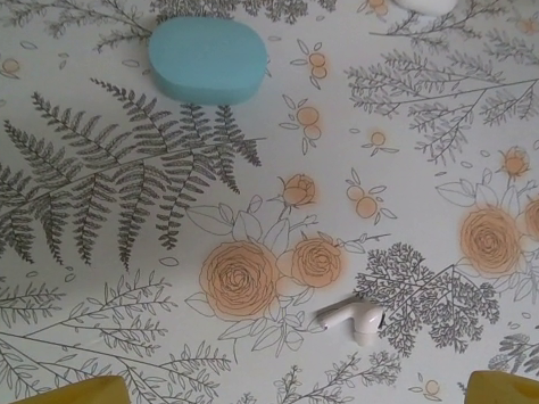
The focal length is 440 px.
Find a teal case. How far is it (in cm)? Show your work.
Position in the image: (208, 60)
Endpoints: (150, 61), (266, 61)
Size in the image = 266 - 150 = 116 px
Actual size ≈ 5.7 cm
Distance from the camera = focal length * actual size / size in the image = 440 * 5.7 / 116 = 21.6 cm
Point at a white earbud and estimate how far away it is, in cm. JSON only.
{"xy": [367, 315], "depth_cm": 22.0}
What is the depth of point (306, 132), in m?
0.250
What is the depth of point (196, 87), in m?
0.218
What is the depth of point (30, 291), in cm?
20.6
